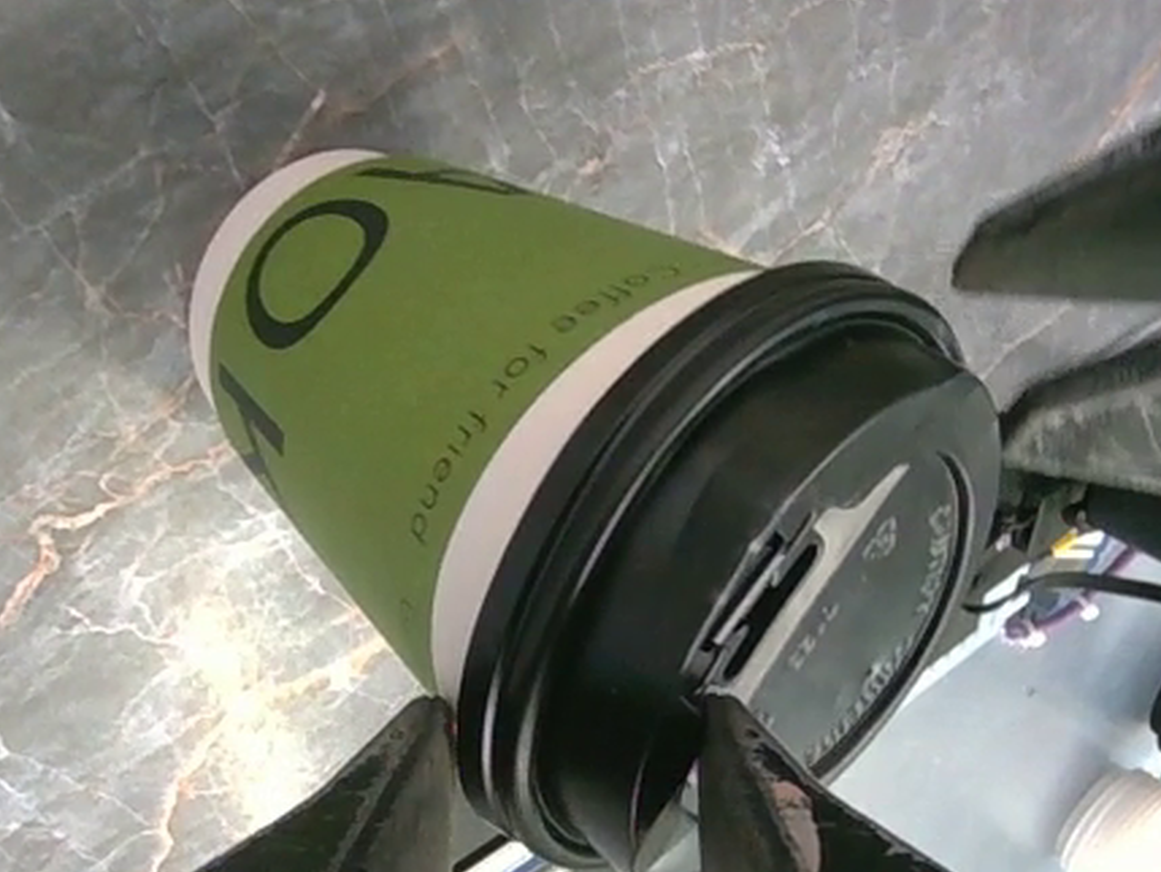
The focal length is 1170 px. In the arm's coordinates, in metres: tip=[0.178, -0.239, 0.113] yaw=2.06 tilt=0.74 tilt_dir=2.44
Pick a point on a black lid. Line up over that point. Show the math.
Black lid: pixel (740, 553)
Spot straight below the gripper: (198, 415)
Error right in the picture ~ 0.009 m
Error up in the picture ~ 0.030 m, ignoring height (the point only appears below the landing spot because of the viewpoint)
Picture right, in the arm's axes = (cos(yaw), sin(yaw)) = (cos(2.06), sin(2.06)) = (-0.470, 0.883)
Picture up, in the arm's axes = (-sin(yaw), cos(yaw)) = (-0.883, -0.470)
Move = error right * picture right + error up * picture up = 0.009 * (-0.470, 0.883) + 0.030 * (-0.883, -0.470) = (-0.031, -0.006) m
Goal = tip + move = (0.178, -0.239) + (-0.031, -0.006) = (0.147, -0.245) m
Length of the move = sqrt((-0.031)**2 + (-0.006)**2) = 0.032 m
Lined up already (within 0.02 m)? 0.032 >= 0.02, so no
